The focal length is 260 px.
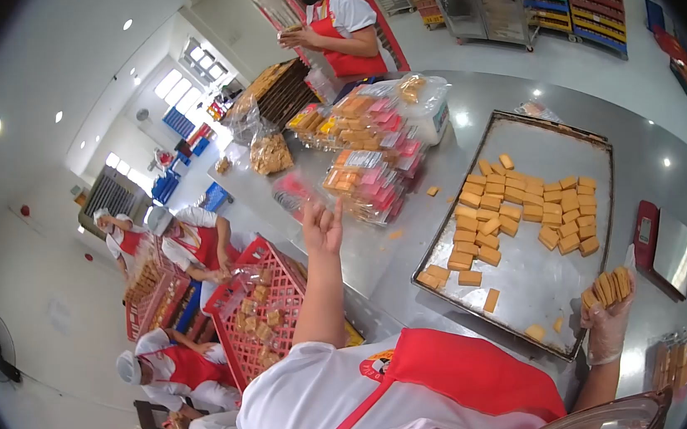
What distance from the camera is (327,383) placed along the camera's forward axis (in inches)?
8.16

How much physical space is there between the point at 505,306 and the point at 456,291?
0.289 ft

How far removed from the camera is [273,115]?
1.051 meters

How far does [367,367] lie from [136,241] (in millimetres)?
2402

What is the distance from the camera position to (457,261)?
1.263 ft

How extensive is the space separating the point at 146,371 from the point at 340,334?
1196 millimetres

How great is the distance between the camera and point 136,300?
1491mm

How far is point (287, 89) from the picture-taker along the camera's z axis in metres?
1.046

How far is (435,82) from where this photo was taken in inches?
20.96

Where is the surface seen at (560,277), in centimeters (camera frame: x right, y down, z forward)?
(34.8, 9.4, 28.8)

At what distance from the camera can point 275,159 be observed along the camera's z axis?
3.031 feet

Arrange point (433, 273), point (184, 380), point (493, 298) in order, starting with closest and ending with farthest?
point (493, 298), point (433, 273), point (184, 380)

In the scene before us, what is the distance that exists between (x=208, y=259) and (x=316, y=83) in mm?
1205

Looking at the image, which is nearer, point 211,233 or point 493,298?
point 493,298

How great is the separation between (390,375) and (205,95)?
6.934 m

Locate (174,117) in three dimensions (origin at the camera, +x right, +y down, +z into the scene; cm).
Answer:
(-470.2, -278.1, 559.7)

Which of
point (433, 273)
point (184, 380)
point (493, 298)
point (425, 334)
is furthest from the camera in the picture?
point (184, 380)

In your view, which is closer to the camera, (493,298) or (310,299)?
(493,298)

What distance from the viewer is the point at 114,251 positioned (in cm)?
176.6

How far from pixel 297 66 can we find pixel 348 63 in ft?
0.773

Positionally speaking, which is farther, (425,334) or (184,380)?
(184,380)

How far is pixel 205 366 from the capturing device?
3.738ft

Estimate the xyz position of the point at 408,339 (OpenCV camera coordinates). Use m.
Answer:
(0.079, 0.151, 0.276)
